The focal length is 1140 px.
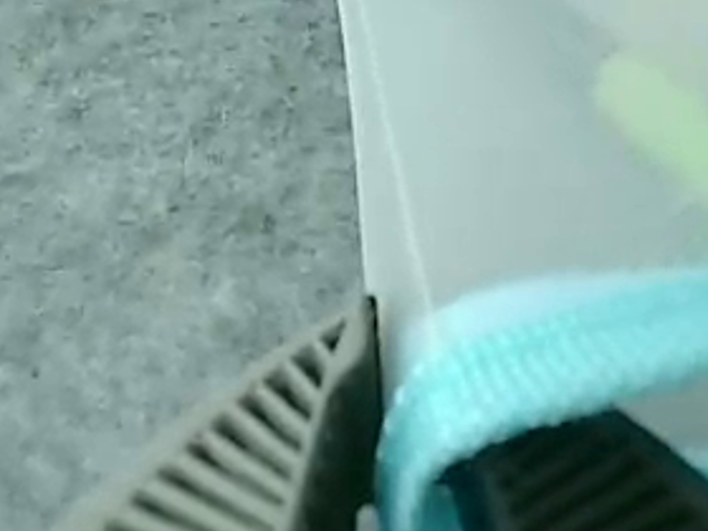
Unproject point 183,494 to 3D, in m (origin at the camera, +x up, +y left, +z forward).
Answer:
(-0.018, 0.014, 0.098)

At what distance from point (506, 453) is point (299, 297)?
11.7 centimetres

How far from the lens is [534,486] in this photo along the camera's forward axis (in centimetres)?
9.8

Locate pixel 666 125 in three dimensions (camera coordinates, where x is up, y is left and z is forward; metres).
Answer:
(0.025, -0.055, 0.196)

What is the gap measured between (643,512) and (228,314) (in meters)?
0.13

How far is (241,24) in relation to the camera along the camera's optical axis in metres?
0.25

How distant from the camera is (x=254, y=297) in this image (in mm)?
218

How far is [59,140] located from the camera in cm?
24.2

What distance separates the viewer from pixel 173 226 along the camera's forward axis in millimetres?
229

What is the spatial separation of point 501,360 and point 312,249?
12.2 cm

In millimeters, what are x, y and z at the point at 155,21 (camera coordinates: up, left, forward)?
(54, 44, 255)

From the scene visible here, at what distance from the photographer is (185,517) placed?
9.6cm

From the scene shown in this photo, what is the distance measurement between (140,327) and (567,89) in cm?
9.0

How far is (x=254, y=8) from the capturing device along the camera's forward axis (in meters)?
0.25

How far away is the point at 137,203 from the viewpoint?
0.762ft

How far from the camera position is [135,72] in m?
0.25

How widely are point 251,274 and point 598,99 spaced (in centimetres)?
7.3
